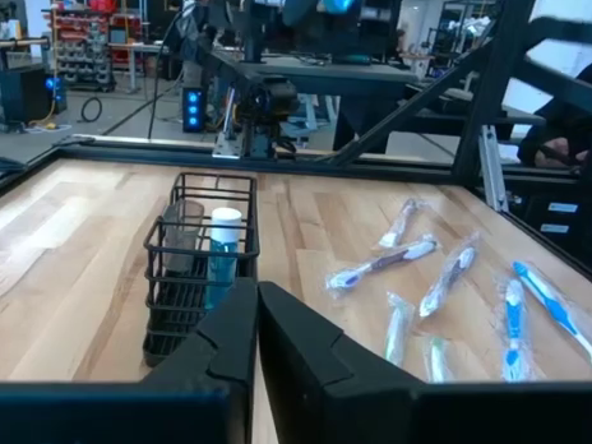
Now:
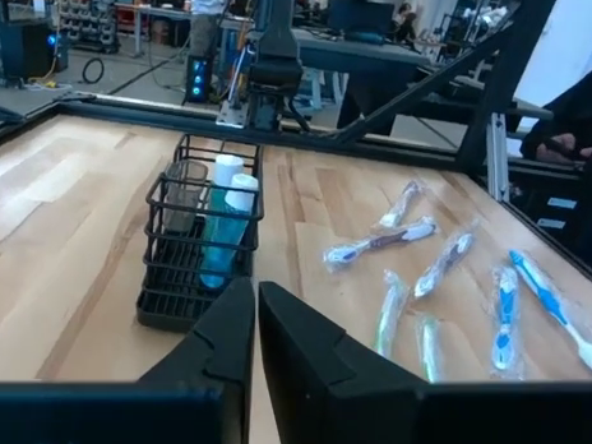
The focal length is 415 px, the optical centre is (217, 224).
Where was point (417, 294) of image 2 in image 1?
[423, 314]
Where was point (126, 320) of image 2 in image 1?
[134, 363]
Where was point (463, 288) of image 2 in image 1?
[469, 305]
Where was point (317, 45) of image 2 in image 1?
[305, 71]
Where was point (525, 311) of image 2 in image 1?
[533, 324]
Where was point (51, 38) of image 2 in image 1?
[49, 82]
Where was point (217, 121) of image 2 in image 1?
[213, 154]
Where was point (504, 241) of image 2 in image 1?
[507, 252]
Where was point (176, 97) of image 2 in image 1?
[174, 128]
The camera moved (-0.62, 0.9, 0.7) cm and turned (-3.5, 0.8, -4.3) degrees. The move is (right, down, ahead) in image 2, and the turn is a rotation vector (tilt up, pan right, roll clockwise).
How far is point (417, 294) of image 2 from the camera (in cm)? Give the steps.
Match in image 1: (423, 314)
Lens distortion: small
With the camera's turn undone = (423, 314) rotated by (3.5, -0.8, 4.3) degrees = (407, 302)
Parallax in x = 407 - 417 = -10 px
Pixels from centre = 407 - 217 = 190 px
Depth = (focal length * move right - pixels from centre * move ahead) / parallax = (415 * (-0.62) - 190 * 0.7) / (-10) = (-257.3 - 133) / (-10) = -390.3 / (-10) = 39.0 cm
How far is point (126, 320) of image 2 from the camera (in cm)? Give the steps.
Match in image 1: (134, 363)
Lens distortion: small
With the camera's turn undone = (134, 363) rotated by (3.5, -0.8, 4.3) degrees = (120, 329)
Parallax in y = 329 - 320 = 9 px, too small to triangulate
Depth by eye: about 30.9 cm
